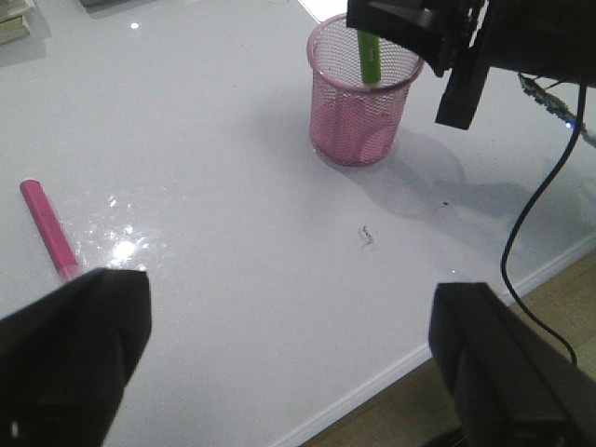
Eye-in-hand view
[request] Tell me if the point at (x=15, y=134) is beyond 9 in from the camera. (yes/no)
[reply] Yes.
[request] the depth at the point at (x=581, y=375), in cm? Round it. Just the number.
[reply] 8
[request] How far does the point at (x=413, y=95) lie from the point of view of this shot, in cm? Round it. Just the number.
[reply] 46
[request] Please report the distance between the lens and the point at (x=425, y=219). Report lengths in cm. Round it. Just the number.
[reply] 38
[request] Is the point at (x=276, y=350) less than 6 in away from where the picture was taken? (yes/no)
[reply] No.
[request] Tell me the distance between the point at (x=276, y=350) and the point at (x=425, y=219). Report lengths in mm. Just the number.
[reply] 163
